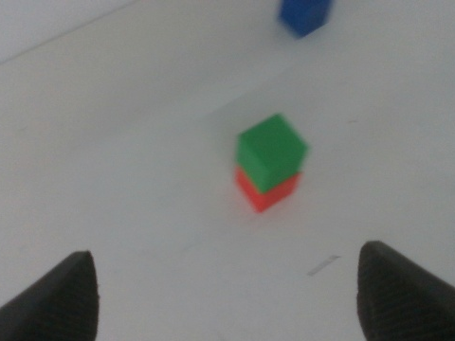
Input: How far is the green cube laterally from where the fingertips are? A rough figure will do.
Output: right by 5 centimeters
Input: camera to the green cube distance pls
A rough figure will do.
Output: roughly 41 centimeters
